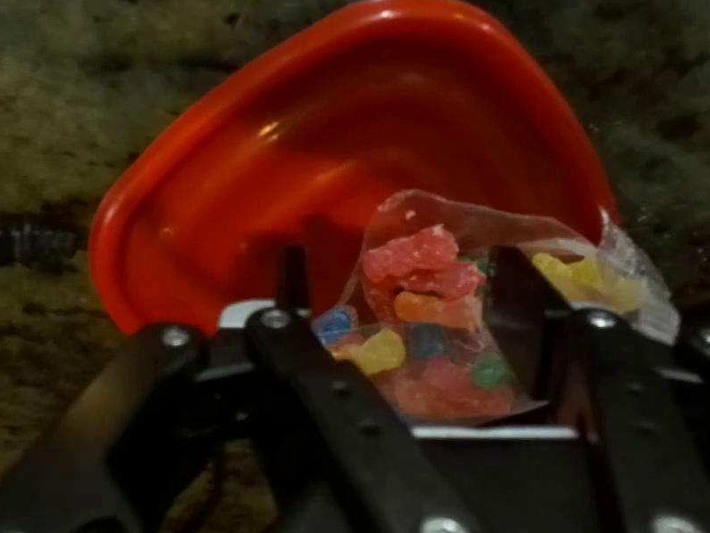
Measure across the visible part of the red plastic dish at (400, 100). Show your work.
Actual size ≈ 14.0 cm
Edges: (94, 221), (561, 97)
Apparent size = sqrt((561 - 94)^2 + (221 - 97)^2) = 483 px
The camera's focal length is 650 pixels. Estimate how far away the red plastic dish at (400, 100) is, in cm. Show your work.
Distance = focal length * actual size / apparent size = 650 * 14.0 / 483 = 18.8 cm
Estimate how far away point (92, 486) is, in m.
0.084
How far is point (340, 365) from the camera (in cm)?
10.3
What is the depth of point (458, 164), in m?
0.200
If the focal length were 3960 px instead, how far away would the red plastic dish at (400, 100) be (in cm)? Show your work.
Distance = focal length * actual size / apparent size = 3960 * 14.0 / 483 = 114.8 cm
